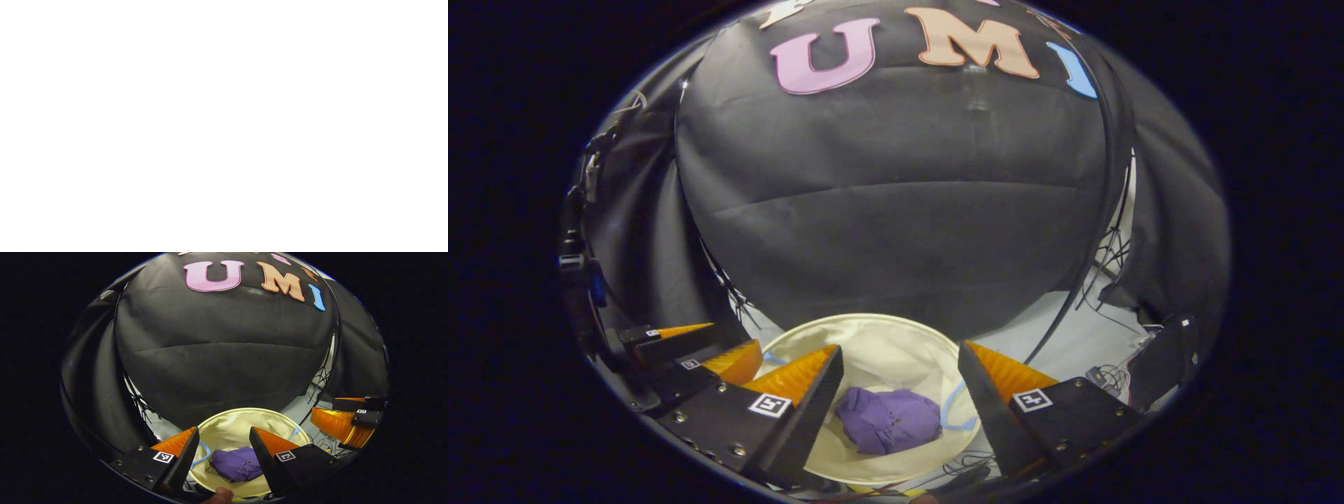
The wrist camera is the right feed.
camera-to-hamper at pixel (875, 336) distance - 416 millimetres
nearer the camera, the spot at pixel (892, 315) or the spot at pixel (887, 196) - the spot at pixel (887, 196)
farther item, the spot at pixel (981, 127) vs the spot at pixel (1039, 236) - the spot at pixel (1039, 236)
